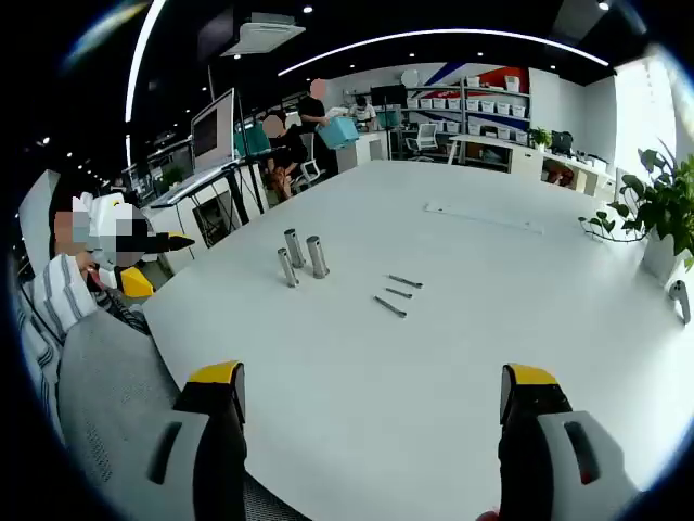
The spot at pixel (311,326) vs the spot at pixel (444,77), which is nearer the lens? The spot at pixel (311,326)
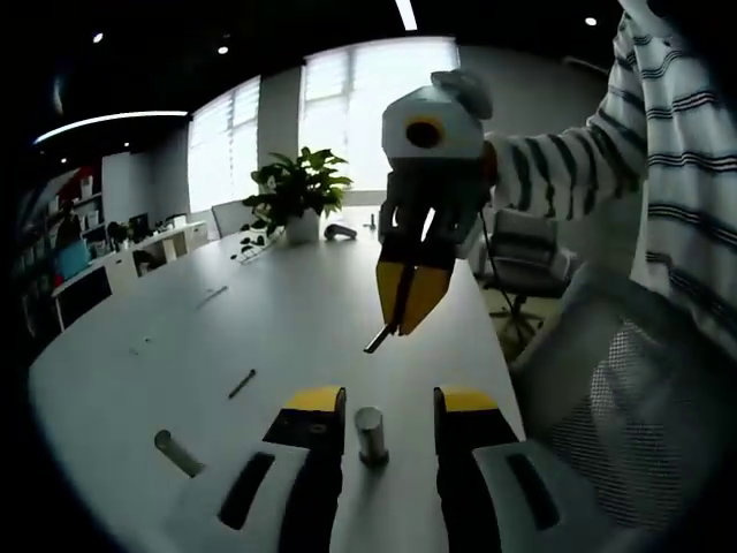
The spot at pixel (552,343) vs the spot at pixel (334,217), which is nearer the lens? The spot at pixel (552,343)
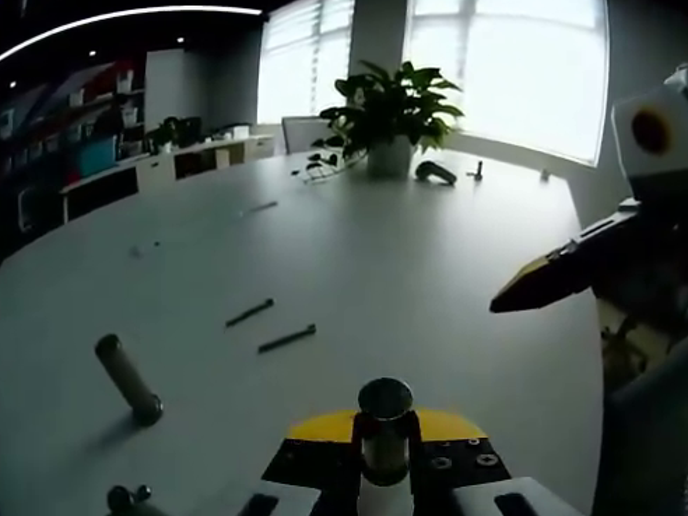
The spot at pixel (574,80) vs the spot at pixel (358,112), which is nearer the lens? The spot at pixel (358,112)
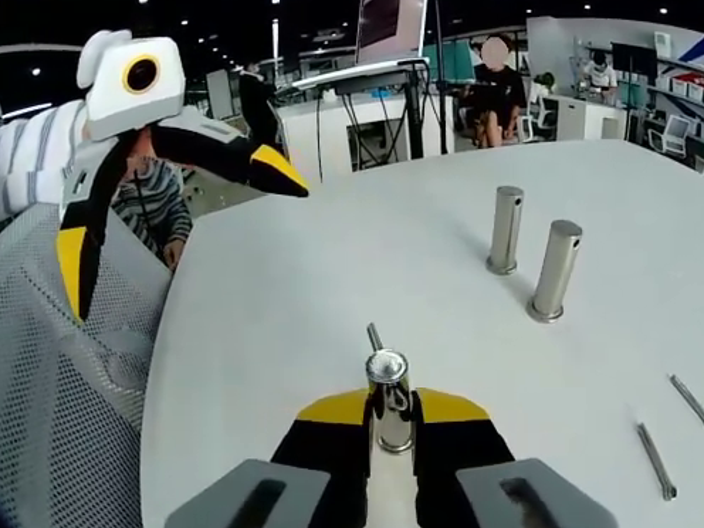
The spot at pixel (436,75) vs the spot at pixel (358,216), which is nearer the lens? The spot at pixel (358,216)
